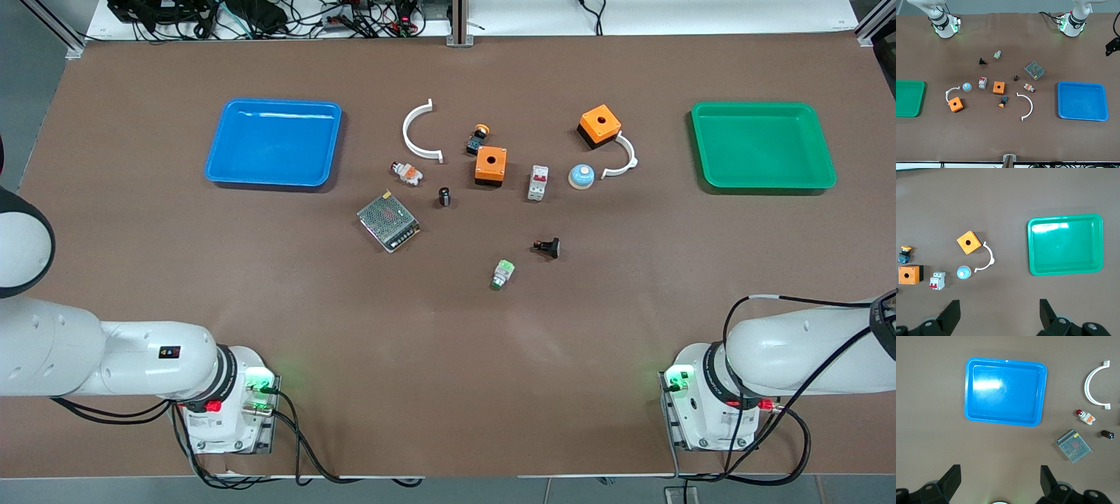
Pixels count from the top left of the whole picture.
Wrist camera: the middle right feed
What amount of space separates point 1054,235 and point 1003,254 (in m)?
0.253

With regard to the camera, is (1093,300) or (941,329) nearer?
(941,329)

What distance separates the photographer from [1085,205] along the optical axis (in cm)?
61.5

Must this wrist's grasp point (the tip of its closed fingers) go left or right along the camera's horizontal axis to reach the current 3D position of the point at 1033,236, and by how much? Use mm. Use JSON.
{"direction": "right", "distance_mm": 127}

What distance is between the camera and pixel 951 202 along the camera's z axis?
0.627m

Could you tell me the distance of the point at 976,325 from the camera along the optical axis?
2.209 feet

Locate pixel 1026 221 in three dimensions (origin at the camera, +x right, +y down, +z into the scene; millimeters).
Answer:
(81, -143, 627)

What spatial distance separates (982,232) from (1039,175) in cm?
36.8

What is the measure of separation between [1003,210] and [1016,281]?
340 millimetres

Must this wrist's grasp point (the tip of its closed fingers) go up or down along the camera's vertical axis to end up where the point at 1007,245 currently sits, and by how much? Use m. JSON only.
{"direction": "up", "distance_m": 0.091}

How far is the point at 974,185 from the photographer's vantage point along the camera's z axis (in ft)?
2.029

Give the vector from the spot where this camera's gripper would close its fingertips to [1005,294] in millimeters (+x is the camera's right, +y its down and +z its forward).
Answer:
(-6, 144, 493)

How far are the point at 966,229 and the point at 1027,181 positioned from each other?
35.4 centimetres

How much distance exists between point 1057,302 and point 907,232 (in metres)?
0.800

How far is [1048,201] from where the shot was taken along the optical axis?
61.8 centimetres

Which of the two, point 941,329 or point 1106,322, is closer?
point 941,329

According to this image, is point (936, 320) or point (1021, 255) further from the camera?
point (1021, 255)

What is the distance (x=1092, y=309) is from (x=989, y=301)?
0.501 meters

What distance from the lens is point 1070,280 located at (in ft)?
2.114

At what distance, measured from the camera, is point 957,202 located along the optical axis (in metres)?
0.626

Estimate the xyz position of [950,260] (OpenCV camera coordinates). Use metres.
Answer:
(-0.279, 0.040, 0.649)

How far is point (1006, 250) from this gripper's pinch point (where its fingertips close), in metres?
0.481

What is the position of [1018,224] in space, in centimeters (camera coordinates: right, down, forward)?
(4.6, -13.0, 62.9)

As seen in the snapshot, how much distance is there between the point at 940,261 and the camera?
650 mm

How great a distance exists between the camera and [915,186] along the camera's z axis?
62.5 centimetres
